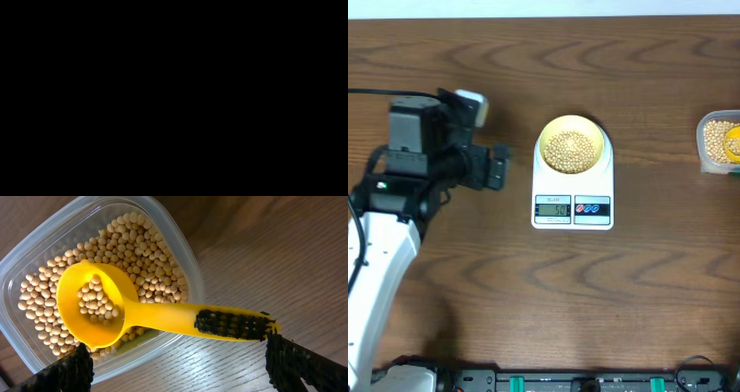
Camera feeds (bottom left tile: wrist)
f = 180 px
Q: Question for the scene: gripper goes 200 millimetres ahead in its facing direction — is the yellow scoop at 93,305 still beyond it? True or false?
A: false
Q: Is the target, the yellow scoop at 93,305, left or right of where the fingers are?
A: left
